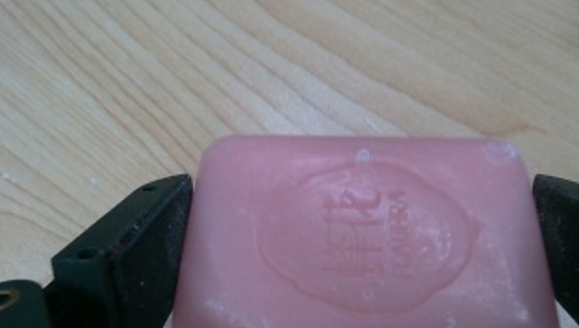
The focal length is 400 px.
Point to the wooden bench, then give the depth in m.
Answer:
(73, 80), 0.144 m

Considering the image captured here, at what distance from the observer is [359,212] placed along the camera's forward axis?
2.98 inches

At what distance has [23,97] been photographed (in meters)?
0.14

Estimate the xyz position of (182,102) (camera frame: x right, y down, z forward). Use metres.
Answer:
(-0.034, -0.020, 0.136)

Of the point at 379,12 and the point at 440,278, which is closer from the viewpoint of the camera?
the point at 440,278

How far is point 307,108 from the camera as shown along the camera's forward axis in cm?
13.1

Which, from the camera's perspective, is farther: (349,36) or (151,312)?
(349,36)

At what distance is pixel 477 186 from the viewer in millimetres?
77

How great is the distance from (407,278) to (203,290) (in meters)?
0.04

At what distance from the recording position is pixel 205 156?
0.09 meters

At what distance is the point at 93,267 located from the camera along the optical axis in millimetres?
62

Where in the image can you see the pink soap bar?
[364, 258]

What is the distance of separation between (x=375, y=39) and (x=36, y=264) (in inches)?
4.95

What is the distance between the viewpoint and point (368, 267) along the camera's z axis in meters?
0.07

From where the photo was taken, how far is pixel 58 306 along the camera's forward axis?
64 mm

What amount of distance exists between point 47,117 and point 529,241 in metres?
0.14

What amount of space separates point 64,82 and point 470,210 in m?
0.14

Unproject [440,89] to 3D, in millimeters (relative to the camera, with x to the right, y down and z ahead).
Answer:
(50, -25, 131)
